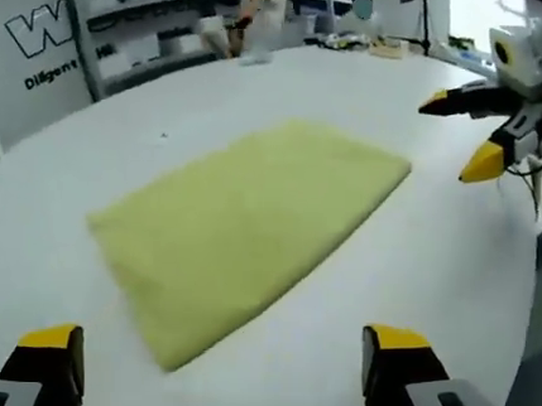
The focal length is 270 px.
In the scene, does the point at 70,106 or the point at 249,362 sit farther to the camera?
the point at 70,106

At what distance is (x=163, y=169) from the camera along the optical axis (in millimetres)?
354

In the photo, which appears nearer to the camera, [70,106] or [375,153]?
[375,153]

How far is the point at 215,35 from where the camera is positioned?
2063mm

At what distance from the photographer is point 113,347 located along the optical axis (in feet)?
0.520

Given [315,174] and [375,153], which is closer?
[315,174]

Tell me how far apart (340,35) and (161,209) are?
4.820 ft

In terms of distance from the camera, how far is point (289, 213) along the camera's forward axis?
10.78 inches

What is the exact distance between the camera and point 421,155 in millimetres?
368

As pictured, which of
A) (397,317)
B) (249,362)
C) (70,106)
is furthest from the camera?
(70,106)

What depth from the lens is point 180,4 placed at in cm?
213.6

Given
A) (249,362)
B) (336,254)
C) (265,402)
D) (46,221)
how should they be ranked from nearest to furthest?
(265,402) → (249,362) → (336,254) → (46,221)

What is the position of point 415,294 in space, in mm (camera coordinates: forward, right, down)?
(194, 124, 74)

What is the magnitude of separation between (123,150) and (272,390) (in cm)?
43.9

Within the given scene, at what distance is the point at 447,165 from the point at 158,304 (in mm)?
420

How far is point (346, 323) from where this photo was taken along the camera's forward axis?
18.0 cm

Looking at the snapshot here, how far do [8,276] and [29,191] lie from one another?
225mm

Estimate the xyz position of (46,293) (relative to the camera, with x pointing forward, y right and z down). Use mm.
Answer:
(188, -222, 92)

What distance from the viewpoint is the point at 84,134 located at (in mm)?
523

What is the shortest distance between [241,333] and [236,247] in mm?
83

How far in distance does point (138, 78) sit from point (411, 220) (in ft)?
8.508

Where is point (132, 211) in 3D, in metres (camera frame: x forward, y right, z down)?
(0.283, -0.161, 0.009)

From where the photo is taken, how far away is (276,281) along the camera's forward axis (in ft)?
0.693
